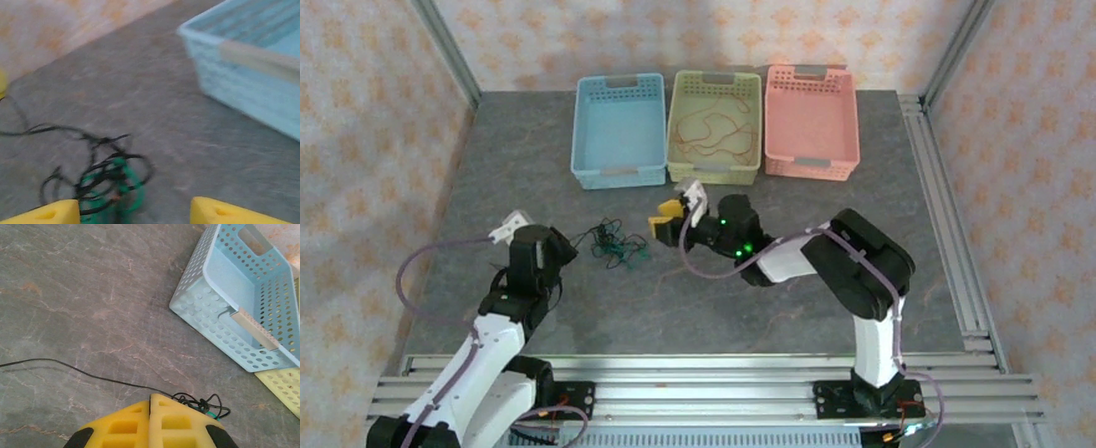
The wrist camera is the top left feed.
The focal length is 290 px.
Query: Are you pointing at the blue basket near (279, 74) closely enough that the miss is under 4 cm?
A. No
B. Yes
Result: A. No
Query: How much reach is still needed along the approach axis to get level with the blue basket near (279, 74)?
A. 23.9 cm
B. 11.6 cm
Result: B. 11.6 cm
